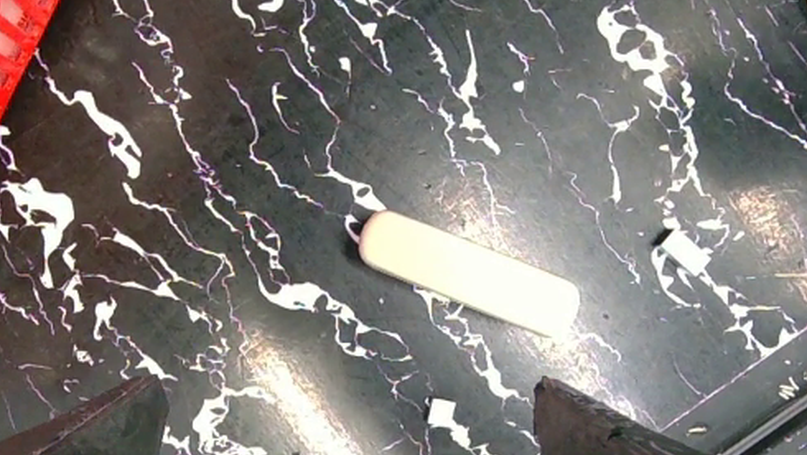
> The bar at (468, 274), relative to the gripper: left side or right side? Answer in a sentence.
To grasp the bar at (468, 274), the jaws have to slide right.
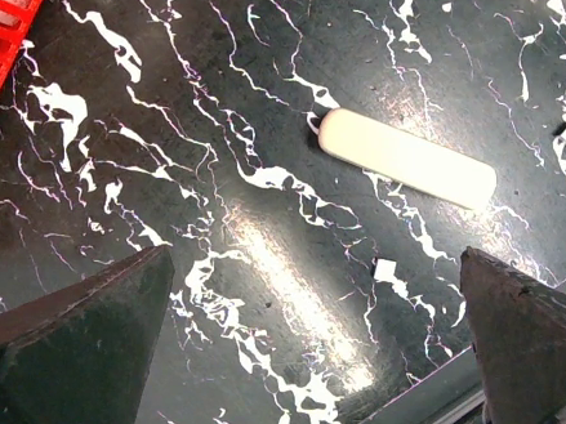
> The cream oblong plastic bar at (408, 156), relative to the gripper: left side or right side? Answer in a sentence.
To grasp the cream oblong plastic bar at (408, 156), the jaws have to slide right.
